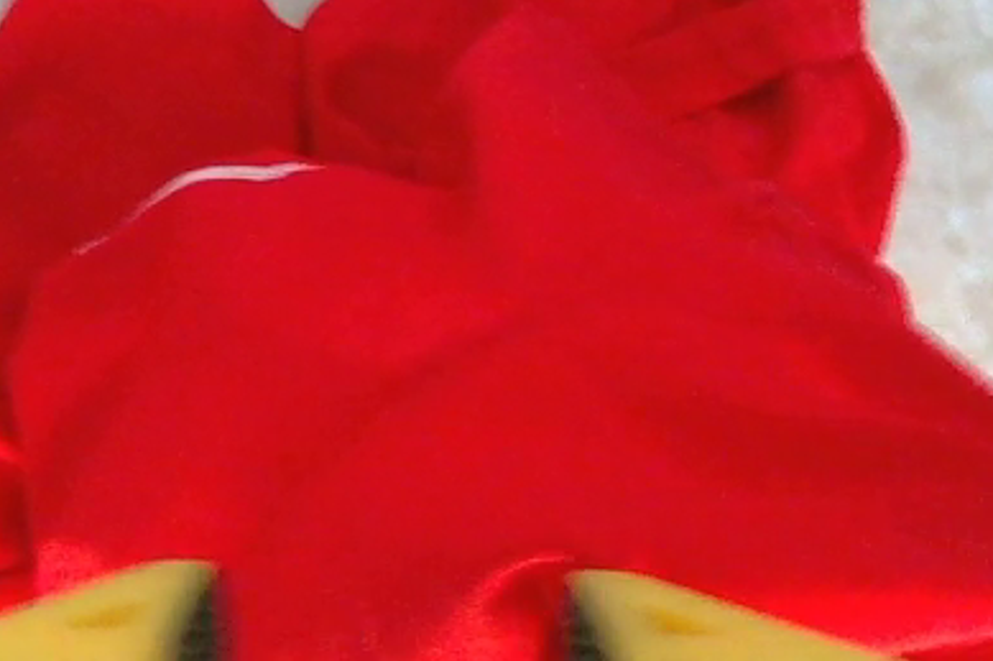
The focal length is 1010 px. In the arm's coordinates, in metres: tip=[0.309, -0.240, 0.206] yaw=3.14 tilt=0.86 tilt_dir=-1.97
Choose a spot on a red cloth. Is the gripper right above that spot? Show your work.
Red cloth: at (6, 419)
Where the gripper would land: (81, 593)
Error right in the image ≈ -0.025 m
Error up in the image ≈ 0.040 m
Image right, in the arm's axes = (cos(yaw), sin(yaw)) = (cos(3.14), sin(3.14)) = (-1.000, 0.002)
Image up, in the arm's axes = (-sin(yaw), cos(yaw)) = (-0.002, -1.000)
Move = error right · image right + error up · image up = -0.025 · (-1.000, 0.002) + 0.040 · (-0.002, -1.000) = (0.025, -0.040) m
New position = tip + move = (0.309, -0.240) + (0.025, -0.040) = (0.334, -0.280) m
Distance to move = √(0.025² + (-0.040)²) = 0.047 m
Lined up (within 0.02 m)? 0.047 ≥ 0.02, so no
